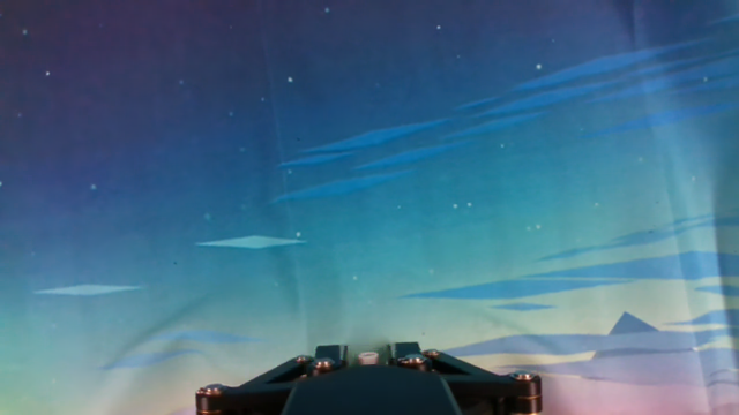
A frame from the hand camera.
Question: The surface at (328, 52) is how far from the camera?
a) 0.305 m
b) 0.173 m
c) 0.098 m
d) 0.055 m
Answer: a)

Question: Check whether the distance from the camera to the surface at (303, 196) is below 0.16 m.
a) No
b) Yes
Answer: a)

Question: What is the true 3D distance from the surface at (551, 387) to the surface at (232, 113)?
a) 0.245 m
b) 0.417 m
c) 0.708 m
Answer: a)

